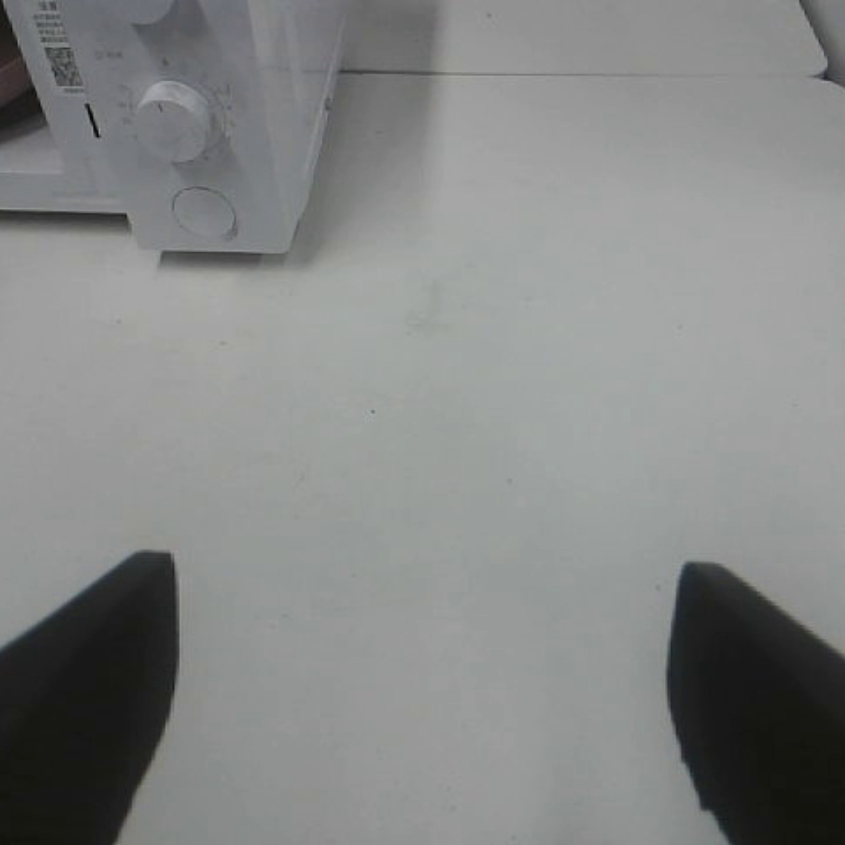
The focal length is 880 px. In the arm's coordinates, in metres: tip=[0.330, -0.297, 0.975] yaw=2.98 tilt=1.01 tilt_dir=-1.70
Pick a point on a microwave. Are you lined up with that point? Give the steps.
Microwave: at (173, 115)
Going straight down, the gripper lands: below the picture
Gap right in the picture ≈ -0.134 m
Gap up in the picture ≈ 0.332 m
Picture right, in the arm's axes = (cos(yaw), sin(yaw)) = (cos(2.98), sin(2.98)) = (-0.987, 0.161)
Picture up, in the arm's axes = (-sin(yaw), cos(yaw)) = (-0.161, -0.987)
Move = gap right × picture right + gap up × picture up = -0.134 × (-0.987, 0.161) + 0.332 × (-0.161, -0.987) = (0.079, -0.349) m
New position = tip + move = (0.330, -0.297) + (0.079, -0.349) = (0.409, -0.646) m
Distance to move = √(0.079² + (-0.349)²) = 0.358 m
Lined up (within 0.02 m)? 0.358 ≥ 0.02, so no
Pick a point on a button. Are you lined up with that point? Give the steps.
Button: at (205, 212)
Going straight down, the gripper lands: below the picture
Gap right in the picture ≈ -0.137 m
Gap up in the picture ≈ 0.342 m
Picture right, in the arm's axes = (cos(yaw), sin(yaw)) = (cos(2.98), sin(2.98)) = (-0.987, 0.161)
Picture up, in the arm's axes = (-sin(yaw), cos(yaw)) = (-0.161, -0.987)
Move = gap right × picture right + gap up × picture up = -0.137 × (-0.987, 0.161) + 0.342 × (-0.161, -0.987) = (0.080, -0.360) m
New position = tip + move = (0.330, -0.297) + (0.080, -0.360) = (0.410, -0.657) m
Distance to move = √(0.080² + (-0.360)²) = 0.369 m
Lined up (within 0.02 m)? 0.369 ≥ 0.02, so no
